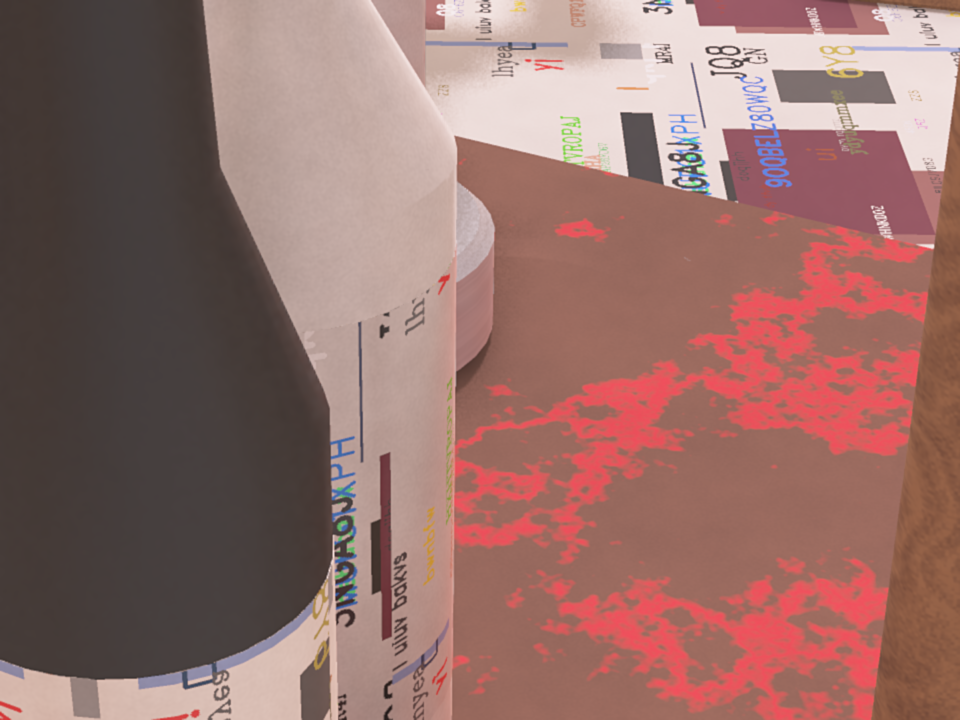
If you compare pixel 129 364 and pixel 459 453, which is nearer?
pixel 129 364

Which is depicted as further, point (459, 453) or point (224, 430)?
point (459, 453)

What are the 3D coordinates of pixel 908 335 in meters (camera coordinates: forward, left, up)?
(0.621, -0.119, 0.007)

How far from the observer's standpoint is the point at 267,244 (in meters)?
0.38

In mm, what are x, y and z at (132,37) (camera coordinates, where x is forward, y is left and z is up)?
(279, 43, 40)

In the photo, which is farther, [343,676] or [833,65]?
[833,65]

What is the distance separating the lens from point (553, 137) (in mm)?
729

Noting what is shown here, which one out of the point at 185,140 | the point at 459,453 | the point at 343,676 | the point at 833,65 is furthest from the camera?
the point at 833,65

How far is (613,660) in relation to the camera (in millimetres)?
497

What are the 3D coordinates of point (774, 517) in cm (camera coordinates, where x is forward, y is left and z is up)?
(54.5, -7.2, -3.8)

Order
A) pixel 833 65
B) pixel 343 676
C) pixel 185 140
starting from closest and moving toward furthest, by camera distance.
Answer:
pixel 185 140 → pixel 343 676 → pixel 833 65

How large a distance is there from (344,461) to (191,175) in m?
0.12

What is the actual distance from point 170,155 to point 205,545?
53 mm

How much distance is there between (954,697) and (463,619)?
156 mm

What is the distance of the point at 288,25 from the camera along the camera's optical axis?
0.38m

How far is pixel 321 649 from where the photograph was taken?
1.092 feet

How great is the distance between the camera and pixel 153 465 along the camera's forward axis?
0.973 ft

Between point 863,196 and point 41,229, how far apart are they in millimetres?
443

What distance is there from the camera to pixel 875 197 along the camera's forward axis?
69.5 cm

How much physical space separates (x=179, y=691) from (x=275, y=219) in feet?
0.32

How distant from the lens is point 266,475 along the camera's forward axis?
1.004 ft

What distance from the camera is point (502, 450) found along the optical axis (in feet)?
1.87
